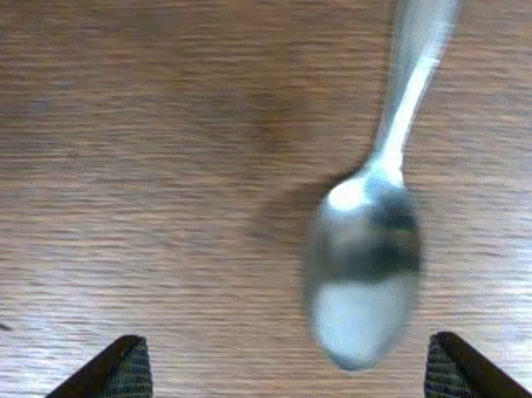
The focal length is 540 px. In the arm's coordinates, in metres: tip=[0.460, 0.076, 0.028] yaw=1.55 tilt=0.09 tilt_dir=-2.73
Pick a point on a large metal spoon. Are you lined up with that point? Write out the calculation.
Large metal spoon: pixel (365, 242)
Going straight down, the gripper lands at: (294, 259)
Error right in the picture ≈ 0.017 m
Error up in the picture ≈ 0.006 m
Picture right, in the arm's axes = (cos(yaw), sin(yaw)) = (cos(1.55), sin(1.55)) = (0.021, 1.000)
Picture up, in the arm's axes = (-sin(yaw), cos(yaw)) = (-1.000, 0.021)
Move = error right × picture right + error up × picture up = 0.017 × (0.021, 1.000) + 0.006 × (-1.000, 0.021) = (-0.006, 0.017) m
Target = tip + move = (0.460, 0.076) + (-0.006, 0.017) = (0.454, 0.093) m
Length of the move = √((-0.006)² + 0.017²) = 0.018 m
Lined up (within 0.02 m)? 0.018 < 0.02, so yes
